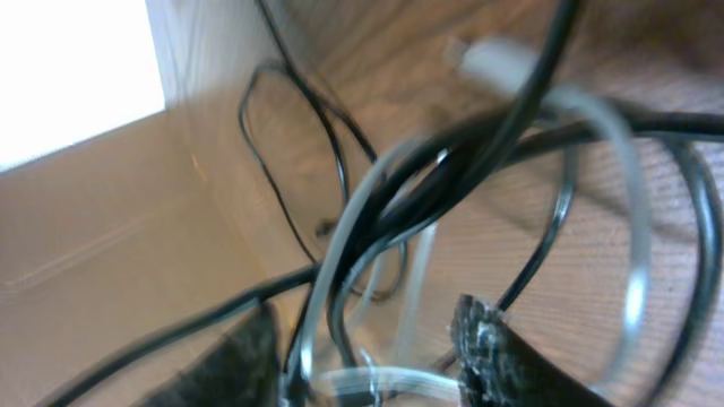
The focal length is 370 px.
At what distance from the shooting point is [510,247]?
177mm

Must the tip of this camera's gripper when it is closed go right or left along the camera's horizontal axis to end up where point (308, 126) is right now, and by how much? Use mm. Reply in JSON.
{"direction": "left", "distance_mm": 39}

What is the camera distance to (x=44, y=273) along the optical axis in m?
0.727

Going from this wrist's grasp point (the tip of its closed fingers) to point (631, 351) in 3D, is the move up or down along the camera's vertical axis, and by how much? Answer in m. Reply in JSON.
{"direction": "down", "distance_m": 0.027}

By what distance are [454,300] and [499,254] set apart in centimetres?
7.1

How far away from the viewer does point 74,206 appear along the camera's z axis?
766mm

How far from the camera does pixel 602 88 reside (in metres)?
0.111

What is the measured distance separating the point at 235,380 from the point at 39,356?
2.954ft

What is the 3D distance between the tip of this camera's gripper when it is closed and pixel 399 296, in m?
0.225

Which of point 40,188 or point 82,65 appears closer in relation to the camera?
point 82,65

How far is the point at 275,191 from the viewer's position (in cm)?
45.5

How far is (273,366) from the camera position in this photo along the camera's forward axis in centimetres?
9.4

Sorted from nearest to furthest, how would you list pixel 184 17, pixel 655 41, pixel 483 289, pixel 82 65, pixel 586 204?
pixel 655 41, pixel 586 204, pixel 483 289, pixel 184 17, pixel 82 65

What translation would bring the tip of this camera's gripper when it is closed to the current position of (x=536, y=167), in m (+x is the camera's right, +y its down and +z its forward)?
(0.070, -0.048, 0.049)

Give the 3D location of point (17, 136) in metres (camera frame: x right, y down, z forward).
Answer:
(-0.622, -0.120, 0.663)

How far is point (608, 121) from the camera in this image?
0.376ft

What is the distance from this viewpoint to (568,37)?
0.356ft

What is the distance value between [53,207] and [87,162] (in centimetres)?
11.3

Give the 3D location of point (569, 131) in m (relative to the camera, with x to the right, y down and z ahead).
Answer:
(0.073, -0.024, 0.126)

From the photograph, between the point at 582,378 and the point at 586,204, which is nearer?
the point at 586,204

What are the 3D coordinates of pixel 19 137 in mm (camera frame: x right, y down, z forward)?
(-624, -119, 669)

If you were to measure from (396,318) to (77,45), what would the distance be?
0.595 metres

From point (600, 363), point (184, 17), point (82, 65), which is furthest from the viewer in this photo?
point (82, 65)

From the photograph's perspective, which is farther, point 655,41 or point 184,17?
point 184,17

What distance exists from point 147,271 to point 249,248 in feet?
0.719

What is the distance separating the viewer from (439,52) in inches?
6.04

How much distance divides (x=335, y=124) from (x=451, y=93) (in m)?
0.110
